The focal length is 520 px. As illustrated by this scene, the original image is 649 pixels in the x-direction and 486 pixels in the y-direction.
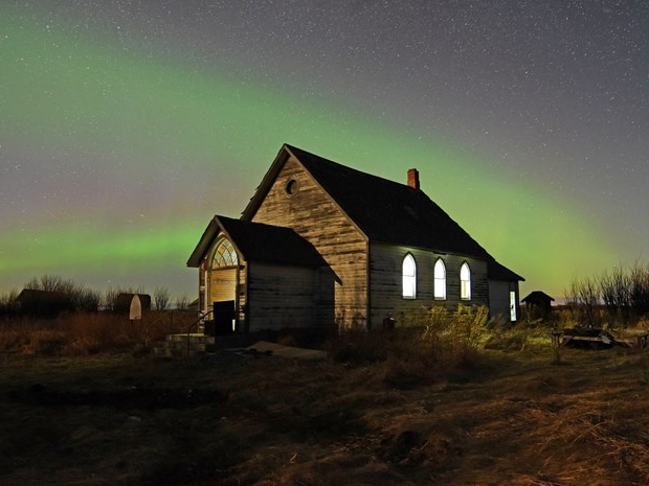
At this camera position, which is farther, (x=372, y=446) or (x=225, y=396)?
(x=225, y=396)

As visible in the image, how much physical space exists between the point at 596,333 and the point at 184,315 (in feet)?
60.7

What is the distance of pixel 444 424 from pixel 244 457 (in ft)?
9.45

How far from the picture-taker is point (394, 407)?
9.18m

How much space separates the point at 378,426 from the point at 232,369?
25.6 ft

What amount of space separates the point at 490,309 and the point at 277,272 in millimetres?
16936

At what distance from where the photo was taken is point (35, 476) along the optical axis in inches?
226

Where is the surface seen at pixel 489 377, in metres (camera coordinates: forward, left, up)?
(12.09, -3.87, -3.17)

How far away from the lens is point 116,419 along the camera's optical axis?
8.96 metres

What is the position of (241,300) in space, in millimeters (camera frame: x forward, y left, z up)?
(19471, 3080, -2141)

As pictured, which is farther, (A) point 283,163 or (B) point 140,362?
(A) point 283,163

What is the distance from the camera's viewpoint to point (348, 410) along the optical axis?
365 inches

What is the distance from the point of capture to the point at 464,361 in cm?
1356

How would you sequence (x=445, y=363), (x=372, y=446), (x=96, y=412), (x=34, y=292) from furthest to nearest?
(x=34, y=292) > (x=445, y=363) > (x=96, y=412) > (x=372, y=446)

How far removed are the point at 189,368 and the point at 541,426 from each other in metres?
11.2

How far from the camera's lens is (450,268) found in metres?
26.5

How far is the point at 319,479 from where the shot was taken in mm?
5655

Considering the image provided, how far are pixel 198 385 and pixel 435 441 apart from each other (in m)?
7.43

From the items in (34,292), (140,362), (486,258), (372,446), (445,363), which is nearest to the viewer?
(372,446)

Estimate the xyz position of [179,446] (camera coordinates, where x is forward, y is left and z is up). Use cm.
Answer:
(746, 206, -291)

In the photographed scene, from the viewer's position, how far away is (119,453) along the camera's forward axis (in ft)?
22.7

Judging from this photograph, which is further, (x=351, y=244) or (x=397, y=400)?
(x=351, y=244)

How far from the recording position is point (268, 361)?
1616 centimetres
